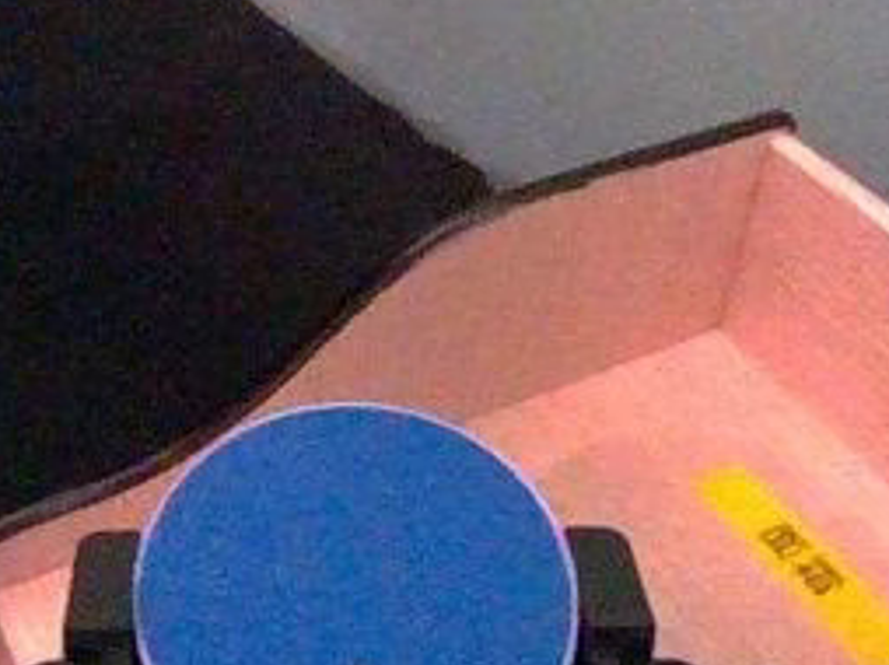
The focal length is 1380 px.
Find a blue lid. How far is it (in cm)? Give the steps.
Position in the image: (355, 586)
Edge pixels: (138, 603), (575, 603)
Apparent span = 575 − 138 = 437 px
Real span ≈ 4.6 cm
Distance from the camera = focal length × real span / apparent span = 1380 × 4.6 / 437 = 14.5 cm
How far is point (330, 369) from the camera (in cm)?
26.4
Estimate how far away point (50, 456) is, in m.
0.393
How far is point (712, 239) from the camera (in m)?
0.296
